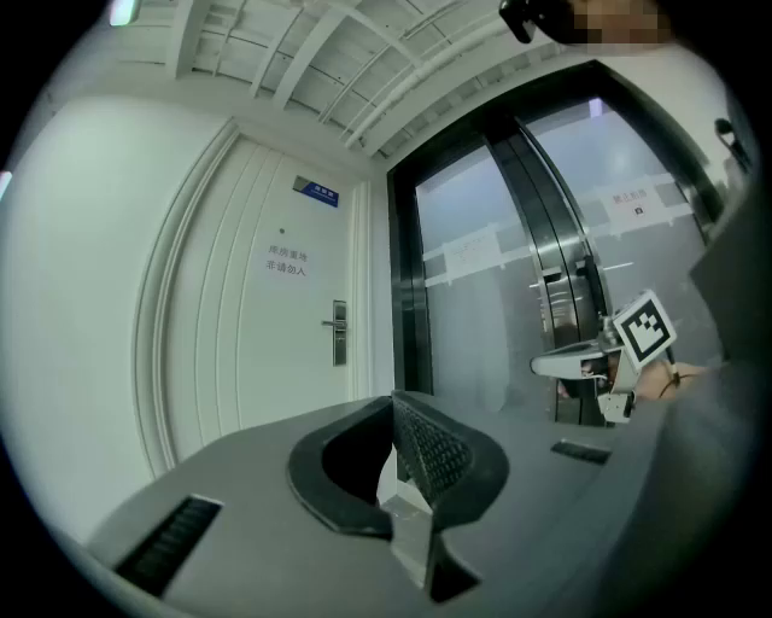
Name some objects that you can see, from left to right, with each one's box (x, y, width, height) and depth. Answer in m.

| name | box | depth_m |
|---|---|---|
| white door | [165, 139, 188, 321] | 0.711 |
| white paper sign | [265, 245, 45, 35] | 0.771 |
| white paper sign | [443, 226, 60, 58] | 0.925 |

